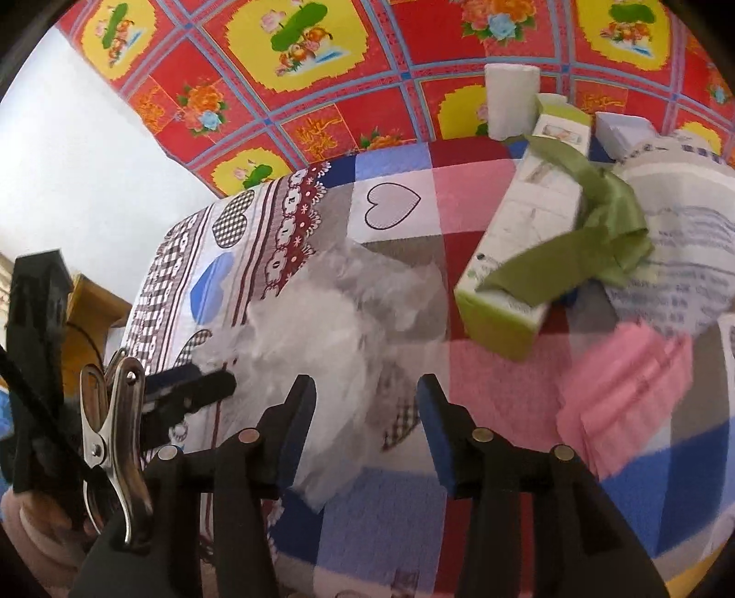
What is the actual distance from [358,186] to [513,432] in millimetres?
232

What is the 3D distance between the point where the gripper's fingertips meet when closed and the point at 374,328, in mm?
58

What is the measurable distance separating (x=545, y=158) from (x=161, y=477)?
0.224 metres

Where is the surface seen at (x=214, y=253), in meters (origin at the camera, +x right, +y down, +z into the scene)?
(-0.182, -0.065, 0.300)

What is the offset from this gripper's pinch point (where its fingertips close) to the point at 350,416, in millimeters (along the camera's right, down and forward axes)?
(-12, 30, 36)

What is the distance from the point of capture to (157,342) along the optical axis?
0.920 feet

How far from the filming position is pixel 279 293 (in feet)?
0.738

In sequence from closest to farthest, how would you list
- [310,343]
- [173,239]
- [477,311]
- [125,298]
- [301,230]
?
[477,311] → [310,343] → [301,230] → [173,239] → [125,298]

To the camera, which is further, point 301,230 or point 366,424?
point 301,230

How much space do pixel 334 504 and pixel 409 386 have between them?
0.089 m

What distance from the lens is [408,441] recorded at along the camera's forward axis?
0.484ft

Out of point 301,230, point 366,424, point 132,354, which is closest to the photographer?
point 366,424

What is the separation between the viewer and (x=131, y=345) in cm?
31.5

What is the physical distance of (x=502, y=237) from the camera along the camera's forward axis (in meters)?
0.119

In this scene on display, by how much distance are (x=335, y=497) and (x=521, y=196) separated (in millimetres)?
202

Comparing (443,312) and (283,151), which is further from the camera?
(283,151)

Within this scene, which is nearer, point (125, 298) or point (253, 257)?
point (253, 257)

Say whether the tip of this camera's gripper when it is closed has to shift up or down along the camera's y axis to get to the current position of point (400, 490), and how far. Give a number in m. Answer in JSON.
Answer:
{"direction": "down", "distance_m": 0.066}

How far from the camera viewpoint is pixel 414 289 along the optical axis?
18.5cm

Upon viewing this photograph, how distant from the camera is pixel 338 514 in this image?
0.141 m

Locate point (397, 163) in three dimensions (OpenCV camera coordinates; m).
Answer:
(0.028, -0.137, 0.243)

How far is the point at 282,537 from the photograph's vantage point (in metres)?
0.141

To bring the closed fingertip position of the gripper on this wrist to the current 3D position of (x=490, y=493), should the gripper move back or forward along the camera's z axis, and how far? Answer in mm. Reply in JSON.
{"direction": "back", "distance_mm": 76}

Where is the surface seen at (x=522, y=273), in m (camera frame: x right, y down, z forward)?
(0.064, -0.015, 0.106)

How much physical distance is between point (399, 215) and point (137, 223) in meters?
0.528

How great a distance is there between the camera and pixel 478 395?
14.4 centimetres

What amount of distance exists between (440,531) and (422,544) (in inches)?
0.53
